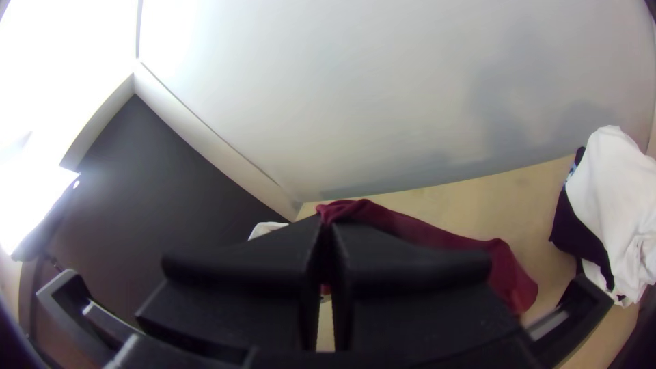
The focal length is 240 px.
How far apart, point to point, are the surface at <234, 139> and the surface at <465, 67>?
They're about 1.118 m apart.
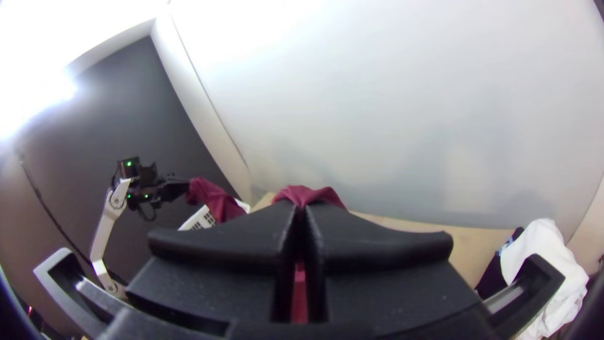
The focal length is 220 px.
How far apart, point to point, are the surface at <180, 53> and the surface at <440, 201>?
They're about 1.570 m apart.
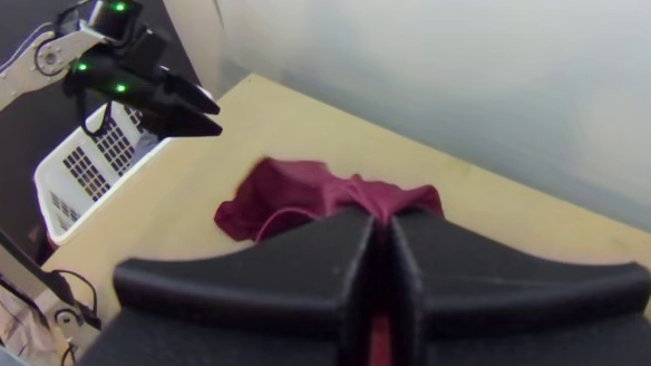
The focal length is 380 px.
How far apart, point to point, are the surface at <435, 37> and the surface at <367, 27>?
They're about 0.166 m apart.
